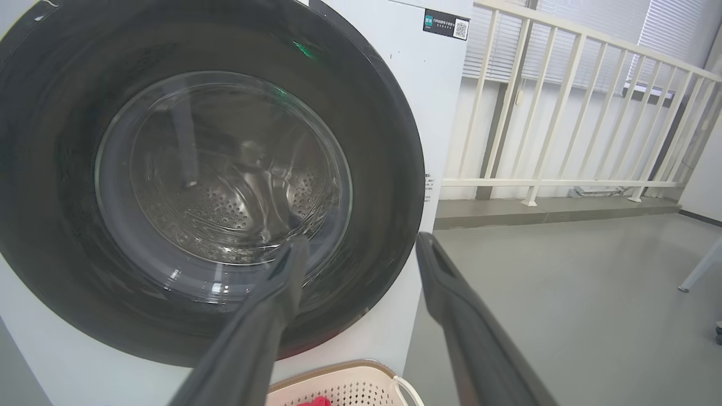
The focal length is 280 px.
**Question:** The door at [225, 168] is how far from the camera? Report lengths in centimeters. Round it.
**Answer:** ~36 cm

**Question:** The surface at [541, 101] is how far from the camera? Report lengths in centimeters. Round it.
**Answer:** ~138 cm

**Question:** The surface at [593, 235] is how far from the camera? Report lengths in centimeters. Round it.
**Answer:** ~162 cm

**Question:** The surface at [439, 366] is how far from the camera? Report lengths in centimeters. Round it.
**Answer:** ~68 cm

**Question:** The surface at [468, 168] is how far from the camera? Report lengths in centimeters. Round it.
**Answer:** ~148 cm

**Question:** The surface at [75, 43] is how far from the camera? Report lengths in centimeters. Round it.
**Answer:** ~21 cm

